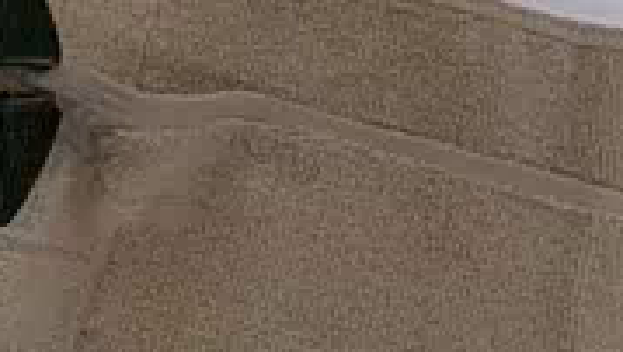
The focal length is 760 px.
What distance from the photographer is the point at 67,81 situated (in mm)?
250

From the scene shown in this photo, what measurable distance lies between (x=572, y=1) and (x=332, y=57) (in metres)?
0.093

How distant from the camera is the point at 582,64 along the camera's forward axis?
0.884 feet

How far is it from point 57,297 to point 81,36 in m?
0.087

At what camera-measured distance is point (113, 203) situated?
24.3 cm

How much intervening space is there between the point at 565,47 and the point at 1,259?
0.204 metres

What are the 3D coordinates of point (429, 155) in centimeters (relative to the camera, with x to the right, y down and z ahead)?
(4.1, -0.8, 26.1)

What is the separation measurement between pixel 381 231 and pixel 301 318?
0.126 feet

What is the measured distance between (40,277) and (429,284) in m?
0.124

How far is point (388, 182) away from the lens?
0.845ft

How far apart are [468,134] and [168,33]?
4.33 inches

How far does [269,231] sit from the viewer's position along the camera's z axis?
0.249 metres

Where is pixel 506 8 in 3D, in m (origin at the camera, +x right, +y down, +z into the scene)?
(0.071, -0.061, 0.270)

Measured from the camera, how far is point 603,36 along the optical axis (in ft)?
0.891

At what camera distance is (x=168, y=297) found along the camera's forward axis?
0.794ft

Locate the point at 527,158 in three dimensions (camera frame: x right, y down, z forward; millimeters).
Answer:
(75, -6, 263)

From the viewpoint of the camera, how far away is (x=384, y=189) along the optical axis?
25.7 cm

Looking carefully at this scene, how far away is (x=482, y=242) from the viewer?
0.257 meters
